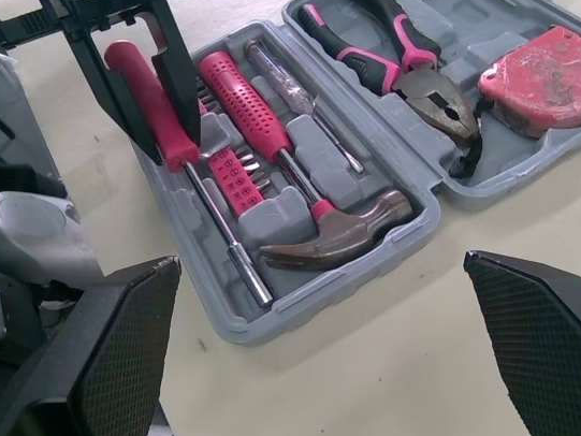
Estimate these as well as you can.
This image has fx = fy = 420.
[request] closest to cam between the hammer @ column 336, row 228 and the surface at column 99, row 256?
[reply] the hammer @ column 336, row 228
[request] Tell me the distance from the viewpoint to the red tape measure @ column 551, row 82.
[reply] 8.4 in
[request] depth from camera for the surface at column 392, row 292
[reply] 7.9 in
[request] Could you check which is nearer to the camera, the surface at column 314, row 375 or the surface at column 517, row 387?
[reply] the surface at column 517, row 387
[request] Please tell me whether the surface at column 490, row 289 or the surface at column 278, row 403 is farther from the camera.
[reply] the surface at column 278, row 403
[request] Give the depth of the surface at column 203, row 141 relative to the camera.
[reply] 9.8 in
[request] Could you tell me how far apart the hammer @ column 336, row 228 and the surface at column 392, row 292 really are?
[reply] 1.6 in
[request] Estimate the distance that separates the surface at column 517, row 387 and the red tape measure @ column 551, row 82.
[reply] 7.3 in
